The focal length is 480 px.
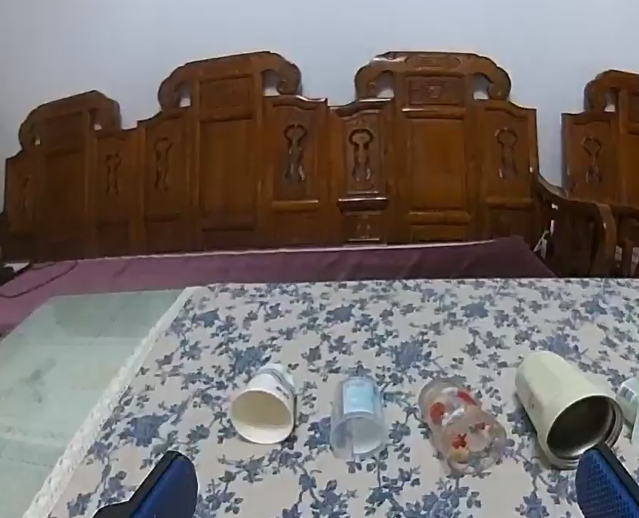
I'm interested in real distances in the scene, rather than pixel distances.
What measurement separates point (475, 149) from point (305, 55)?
2.198 ft

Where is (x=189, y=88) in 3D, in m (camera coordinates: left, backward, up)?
(0.483, -1.604, 0.621)

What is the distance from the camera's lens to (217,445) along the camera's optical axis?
0.500 metres

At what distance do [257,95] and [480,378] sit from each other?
51.27 inches

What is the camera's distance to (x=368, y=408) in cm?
46.3

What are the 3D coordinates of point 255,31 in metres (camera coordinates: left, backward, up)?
(0.249, -1.549, 0.816)

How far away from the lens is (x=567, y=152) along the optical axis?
57.68 inches

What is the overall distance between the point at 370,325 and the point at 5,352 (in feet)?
2.313

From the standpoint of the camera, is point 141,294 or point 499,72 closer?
point 141,294

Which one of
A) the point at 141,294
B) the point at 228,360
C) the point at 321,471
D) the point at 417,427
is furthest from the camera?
the point at 141,294

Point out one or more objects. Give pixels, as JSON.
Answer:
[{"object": "cream steel-lined cup", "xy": [570, 416]}]

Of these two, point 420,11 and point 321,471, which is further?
point 420,11

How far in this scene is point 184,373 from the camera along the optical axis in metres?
0.658

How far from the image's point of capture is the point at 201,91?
1.599 m

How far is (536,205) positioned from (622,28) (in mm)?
806

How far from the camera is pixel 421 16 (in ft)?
4.812

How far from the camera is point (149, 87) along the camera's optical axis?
1644mm

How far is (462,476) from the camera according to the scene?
0.422 m
